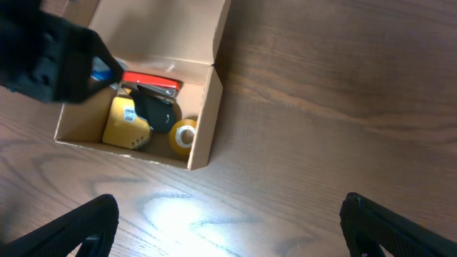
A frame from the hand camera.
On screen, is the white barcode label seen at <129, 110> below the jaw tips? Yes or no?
No.
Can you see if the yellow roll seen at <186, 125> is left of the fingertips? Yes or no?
yes
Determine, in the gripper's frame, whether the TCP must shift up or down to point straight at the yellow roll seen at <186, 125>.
In the gripper's frame, pointing straight at the yellow roll seen at <186, 125> requires the gripper to move down.
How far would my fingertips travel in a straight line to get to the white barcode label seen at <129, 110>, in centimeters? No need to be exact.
About 34 cm from the white barcode label seen at <129, 110>.
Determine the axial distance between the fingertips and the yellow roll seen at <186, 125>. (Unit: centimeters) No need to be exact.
That'd be 26 cm.
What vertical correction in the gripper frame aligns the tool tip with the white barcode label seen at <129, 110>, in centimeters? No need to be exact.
The up/down offset of the white barcode label seen at <129, 110> from the tool axis, in the gripper frame, is 6 cm down.
